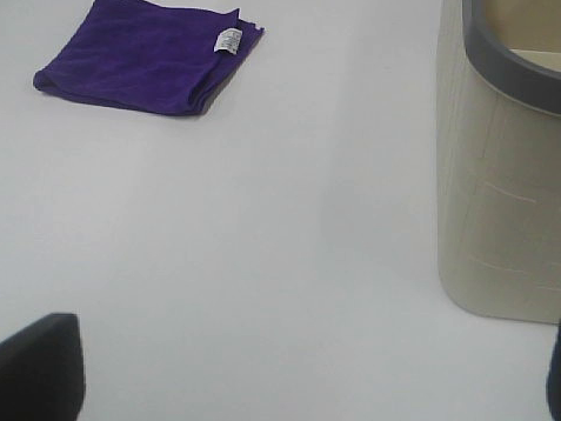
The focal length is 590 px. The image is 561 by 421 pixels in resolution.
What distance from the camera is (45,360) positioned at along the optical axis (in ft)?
0.35

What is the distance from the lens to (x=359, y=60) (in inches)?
23.12

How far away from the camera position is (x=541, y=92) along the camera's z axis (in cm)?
23.6

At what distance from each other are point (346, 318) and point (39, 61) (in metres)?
0.40

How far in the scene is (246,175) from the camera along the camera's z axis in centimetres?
48.9

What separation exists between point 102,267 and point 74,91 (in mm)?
202

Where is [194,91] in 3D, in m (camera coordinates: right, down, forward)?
(-0.079, -0.110, 0.548)

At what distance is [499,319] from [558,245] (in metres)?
0.10

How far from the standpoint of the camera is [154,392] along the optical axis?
373 mm

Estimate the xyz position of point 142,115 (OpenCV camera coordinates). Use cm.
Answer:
(-12.4, -8.6, 54.0)

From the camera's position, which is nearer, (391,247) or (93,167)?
(391,247)

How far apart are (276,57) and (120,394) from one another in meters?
0.36

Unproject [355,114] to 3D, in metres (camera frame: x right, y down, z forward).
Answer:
(0.069, -0.088, 0.534)

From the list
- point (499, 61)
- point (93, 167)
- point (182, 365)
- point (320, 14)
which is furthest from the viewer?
point (320, 14)

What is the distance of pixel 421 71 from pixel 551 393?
1.621 ft

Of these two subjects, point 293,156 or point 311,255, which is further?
point 293,156

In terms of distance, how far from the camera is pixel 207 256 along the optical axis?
43.7 cm

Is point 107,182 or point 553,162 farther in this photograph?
point 107,182

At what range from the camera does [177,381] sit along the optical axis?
1.236 feet

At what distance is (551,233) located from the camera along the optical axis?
1.015 ft

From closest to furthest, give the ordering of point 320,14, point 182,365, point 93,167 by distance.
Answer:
point 182,365, point 93,167, point 320,14

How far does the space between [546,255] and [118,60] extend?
0.44 meters

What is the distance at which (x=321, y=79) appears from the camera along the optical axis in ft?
1.87
